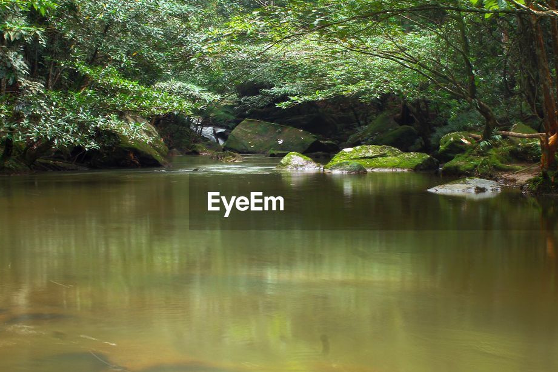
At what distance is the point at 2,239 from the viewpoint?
6.92 m

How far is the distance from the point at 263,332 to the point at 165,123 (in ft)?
79.9

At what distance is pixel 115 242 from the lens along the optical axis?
686 centimetres

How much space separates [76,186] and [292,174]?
5882 millimetres

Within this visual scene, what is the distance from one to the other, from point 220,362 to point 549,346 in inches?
71.2

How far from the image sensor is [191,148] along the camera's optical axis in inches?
1107

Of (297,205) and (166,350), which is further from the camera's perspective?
(297,205)

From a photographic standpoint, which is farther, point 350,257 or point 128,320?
point 350,257

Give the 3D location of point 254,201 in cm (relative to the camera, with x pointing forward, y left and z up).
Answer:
(1096, 40, -26)

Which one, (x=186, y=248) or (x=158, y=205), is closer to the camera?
(x=186, y=248)

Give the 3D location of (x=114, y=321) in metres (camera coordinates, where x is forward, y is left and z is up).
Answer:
(4.06, 1.01, -0.83)

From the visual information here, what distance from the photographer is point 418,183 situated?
1407 centimetres

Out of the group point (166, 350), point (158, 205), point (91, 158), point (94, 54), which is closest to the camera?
point (166, 350)

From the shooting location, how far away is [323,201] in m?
10.8

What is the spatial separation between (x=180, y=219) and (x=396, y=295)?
4446mm

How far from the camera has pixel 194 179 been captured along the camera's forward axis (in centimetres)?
1528

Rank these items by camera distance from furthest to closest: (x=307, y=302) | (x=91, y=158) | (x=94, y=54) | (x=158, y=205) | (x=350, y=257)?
(x=91, y=158)
(x=94, y=54)
(x=158, y=205)
(x=350, y=257)
(x=307, y=302)

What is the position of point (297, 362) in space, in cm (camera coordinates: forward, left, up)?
(337, -9, -91)

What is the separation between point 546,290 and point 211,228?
13.7 ft

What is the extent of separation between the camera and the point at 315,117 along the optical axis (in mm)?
29461

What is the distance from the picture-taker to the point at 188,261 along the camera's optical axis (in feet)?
19.3

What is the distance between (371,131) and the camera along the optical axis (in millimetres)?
24966

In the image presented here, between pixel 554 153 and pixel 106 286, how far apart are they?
30.1 ft
